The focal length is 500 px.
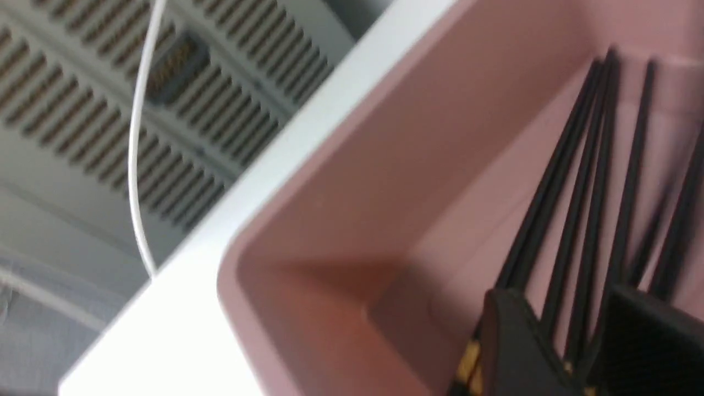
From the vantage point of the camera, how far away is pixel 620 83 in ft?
0.874

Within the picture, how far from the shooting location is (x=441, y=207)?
0.287m

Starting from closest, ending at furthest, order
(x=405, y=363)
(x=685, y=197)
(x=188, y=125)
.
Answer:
(x=685, y=197) < (x=405, y=363) < (x=188, y=125)

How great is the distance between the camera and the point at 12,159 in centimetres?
68.6

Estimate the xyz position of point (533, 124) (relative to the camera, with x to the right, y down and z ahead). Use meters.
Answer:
(0.104, -0.045, 0.286)

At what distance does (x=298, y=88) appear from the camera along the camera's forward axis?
2.943ft

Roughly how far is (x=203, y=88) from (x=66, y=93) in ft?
0.657

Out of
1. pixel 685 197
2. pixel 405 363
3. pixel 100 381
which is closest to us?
pixel 685 197

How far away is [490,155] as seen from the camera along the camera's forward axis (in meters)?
0.287

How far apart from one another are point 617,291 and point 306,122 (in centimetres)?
33.3

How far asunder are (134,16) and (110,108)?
0.439 ft

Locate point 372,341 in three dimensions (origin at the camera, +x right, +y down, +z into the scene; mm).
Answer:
(11, 75, 270)

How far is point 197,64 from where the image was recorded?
2.586 feet

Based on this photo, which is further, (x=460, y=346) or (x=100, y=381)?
(x=100, y=381)

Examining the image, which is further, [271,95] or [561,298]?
[271,95]

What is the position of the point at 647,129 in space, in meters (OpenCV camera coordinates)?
(0.145, -0.036, 0.245)

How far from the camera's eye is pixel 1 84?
2.095 ft

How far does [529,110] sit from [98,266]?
772mm

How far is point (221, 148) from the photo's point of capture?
0.875 metres

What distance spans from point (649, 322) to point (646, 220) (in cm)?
14.6

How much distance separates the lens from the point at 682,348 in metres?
0.089

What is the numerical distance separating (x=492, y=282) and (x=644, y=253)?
0.068 metres

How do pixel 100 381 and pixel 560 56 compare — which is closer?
pixel 560 56
